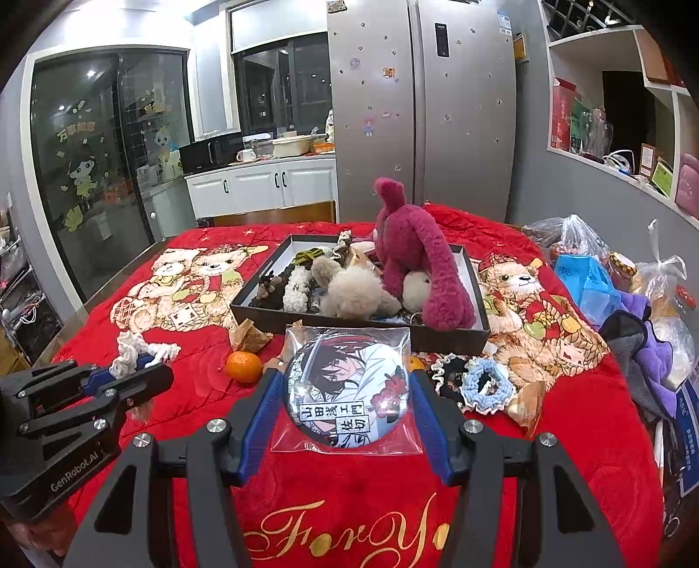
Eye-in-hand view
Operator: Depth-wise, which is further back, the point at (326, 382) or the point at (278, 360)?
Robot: The point at (278, 360)
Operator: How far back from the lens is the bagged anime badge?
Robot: About 0.111 m
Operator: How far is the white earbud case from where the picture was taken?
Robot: White earbud case not found
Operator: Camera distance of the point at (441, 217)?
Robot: About 0.563 m
